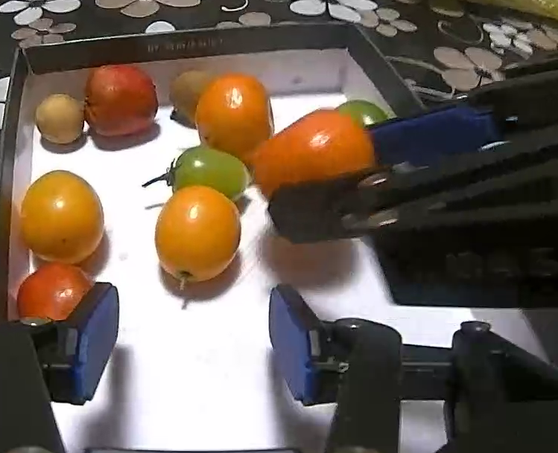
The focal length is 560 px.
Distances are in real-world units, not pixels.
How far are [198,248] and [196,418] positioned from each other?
0.189ft

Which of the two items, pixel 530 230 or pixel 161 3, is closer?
pixel 530 230

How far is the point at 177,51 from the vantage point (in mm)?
255

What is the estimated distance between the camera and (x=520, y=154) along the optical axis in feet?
0.356

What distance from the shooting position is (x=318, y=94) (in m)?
0.297

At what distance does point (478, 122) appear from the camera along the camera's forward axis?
0.166 metres

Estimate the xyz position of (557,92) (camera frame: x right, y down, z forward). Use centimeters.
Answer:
(8.5, -3.7, 14.8)

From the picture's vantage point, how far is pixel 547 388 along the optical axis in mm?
79

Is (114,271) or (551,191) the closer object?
(551,191)

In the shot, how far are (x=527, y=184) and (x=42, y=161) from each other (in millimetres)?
208

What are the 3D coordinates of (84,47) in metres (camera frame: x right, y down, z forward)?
(-0.089, -0.083, 0.238)

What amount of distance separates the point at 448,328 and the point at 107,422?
0.128 meters

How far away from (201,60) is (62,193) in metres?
0.111

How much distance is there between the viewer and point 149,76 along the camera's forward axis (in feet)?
0.809

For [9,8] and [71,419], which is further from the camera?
[9,8]

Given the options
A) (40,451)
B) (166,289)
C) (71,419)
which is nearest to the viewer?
(40,451)

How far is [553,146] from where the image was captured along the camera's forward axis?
4.13 inches

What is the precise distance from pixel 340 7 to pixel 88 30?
7.09 inches

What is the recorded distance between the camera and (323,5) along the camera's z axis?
0.376 m

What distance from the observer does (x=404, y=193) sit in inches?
4.90

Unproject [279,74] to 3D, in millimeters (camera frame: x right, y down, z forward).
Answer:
(1, -79, 282)

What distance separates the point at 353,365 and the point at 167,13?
1.032ft

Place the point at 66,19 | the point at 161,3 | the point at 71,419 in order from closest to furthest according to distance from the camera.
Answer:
the point at 71,419 < the point at 66,19 < the point at 161,3
